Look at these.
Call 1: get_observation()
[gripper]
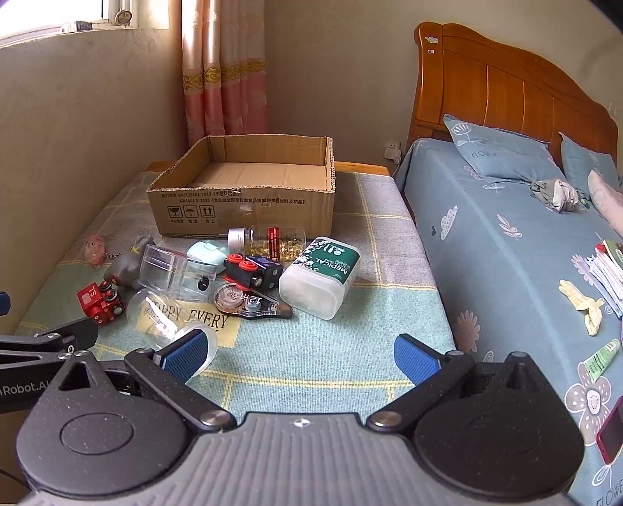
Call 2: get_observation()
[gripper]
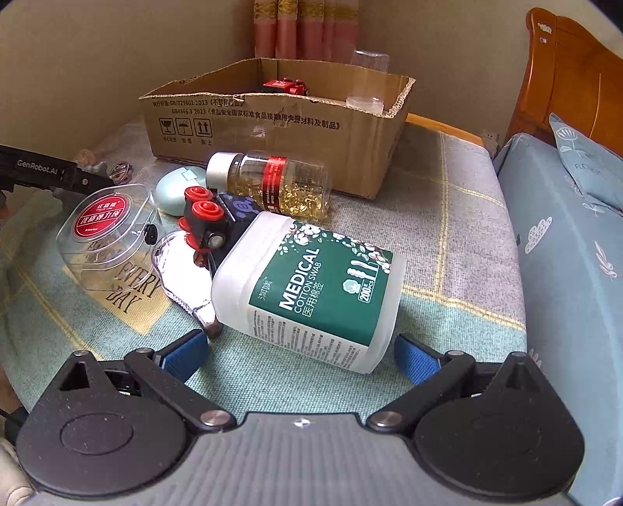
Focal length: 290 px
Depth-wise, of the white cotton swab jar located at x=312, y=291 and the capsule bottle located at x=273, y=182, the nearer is the white cotton swab jar.
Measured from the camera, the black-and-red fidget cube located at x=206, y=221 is 6 inches away.
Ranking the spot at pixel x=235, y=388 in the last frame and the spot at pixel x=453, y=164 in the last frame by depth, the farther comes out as the spot at pixel x=453, y=164 in the last frame.
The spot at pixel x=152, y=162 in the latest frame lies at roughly 11 inches from the camera.
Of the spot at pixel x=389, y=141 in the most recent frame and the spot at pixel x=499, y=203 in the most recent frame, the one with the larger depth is the spot at pixel x=499, y=203 in the most recent frame.
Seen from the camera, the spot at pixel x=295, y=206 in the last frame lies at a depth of 8 inches.
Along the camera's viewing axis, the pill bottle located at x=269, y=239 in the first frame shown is 13 inches out.
